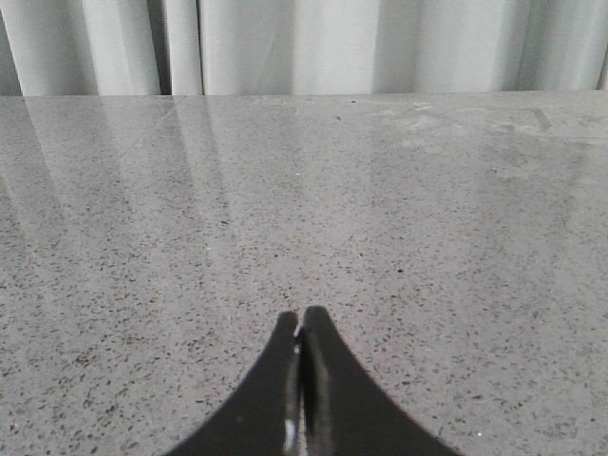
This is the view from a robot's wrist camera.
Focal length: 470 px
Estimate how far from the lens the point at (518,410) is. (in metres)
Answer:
Maybe 0.185 metres.
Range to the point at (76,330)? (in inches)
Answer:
It's roughly 9.1 inches from the lens.
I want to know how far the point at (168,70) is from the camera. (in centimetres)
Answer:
Roughly 65.1 centimetres from the viewpoint.
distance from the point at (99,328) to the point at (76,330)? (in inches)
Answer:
Straight line: 0.4 inches.
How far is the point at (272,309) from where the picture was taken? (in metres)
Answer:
0.242 metres or so.
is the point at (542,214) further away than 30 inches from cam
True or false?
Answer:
False.
